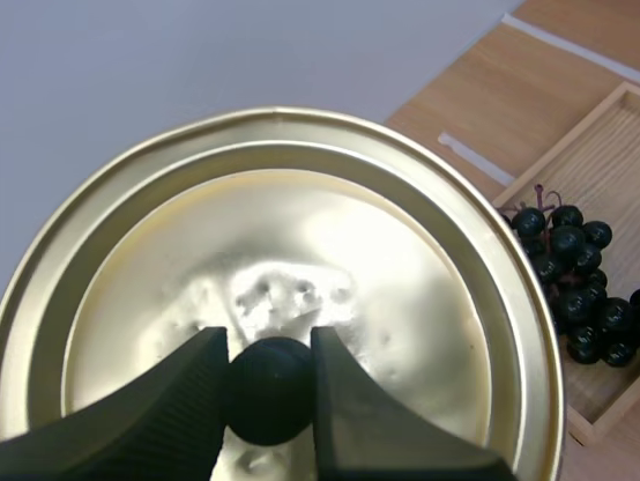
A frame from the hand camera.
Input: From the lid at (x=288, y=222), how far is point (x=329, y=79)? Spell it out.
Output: Twenty-five centimetres.
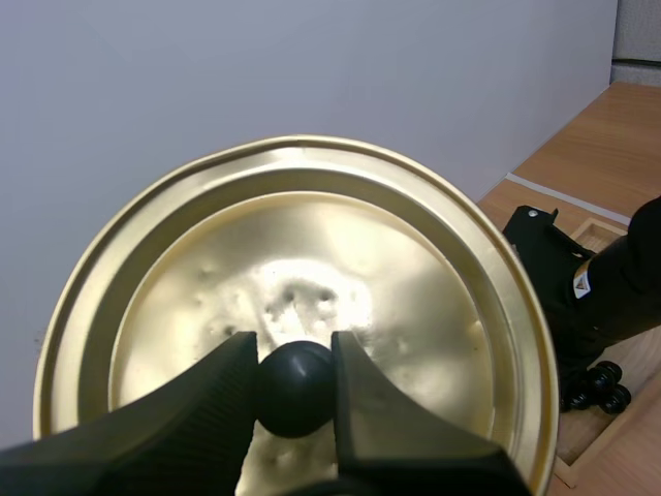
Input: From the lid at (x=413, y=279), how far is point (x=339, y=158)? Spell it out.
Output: Five centimetres.
